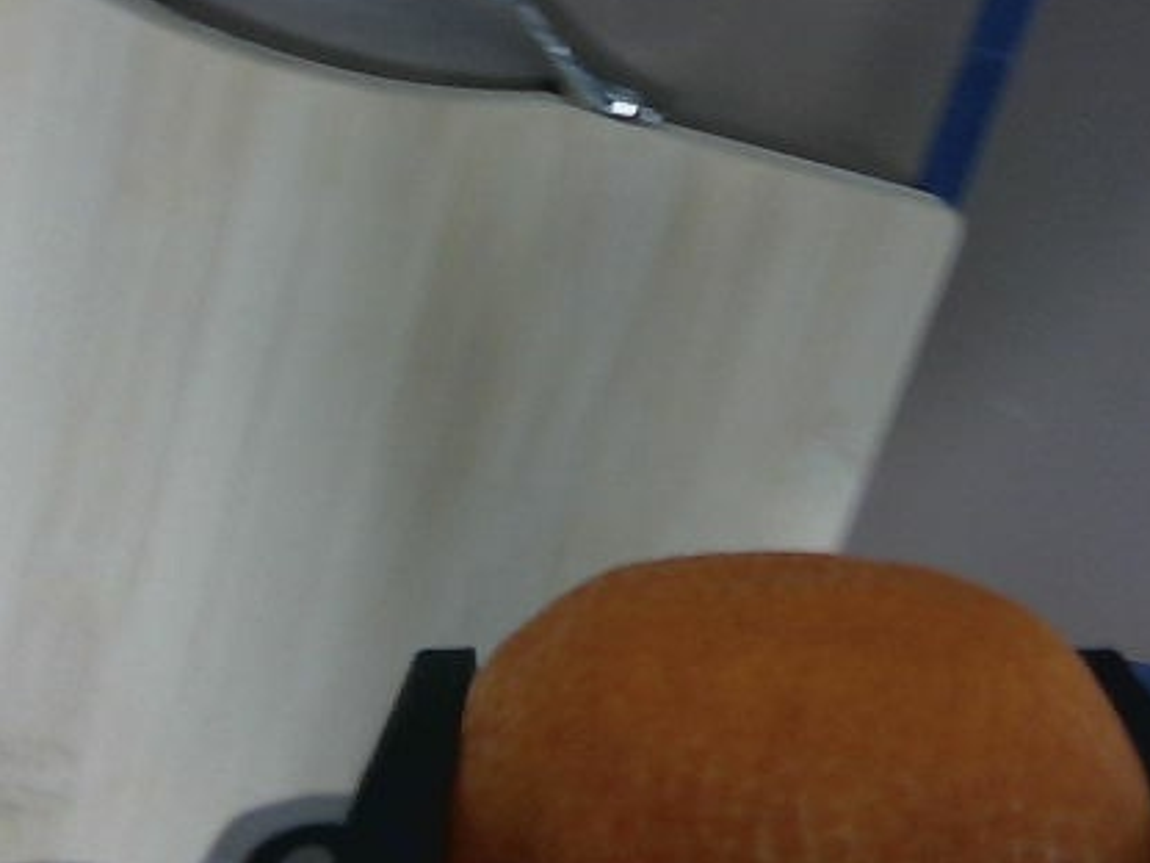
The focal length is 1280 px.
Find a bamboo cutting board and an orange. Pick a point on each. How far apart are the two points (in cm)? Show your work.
Bamboo cutting board: at (214, 377), depth: about 23.9 cm
Orange: at (717, 731), depth: about 13.1 cm
Offset across the image: about 9.2 cm
Depth offset = 23.9 - 13.1 = 10.8 cm
Distance = sqrt(offset across the image^2 + depth offset^2) = sqrt(9.2^2 + 10.8^2) = 14.2 cm
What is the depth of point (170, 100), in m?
0.22
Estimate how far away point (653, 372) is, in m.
0.25
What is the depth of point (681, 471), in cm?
25.4
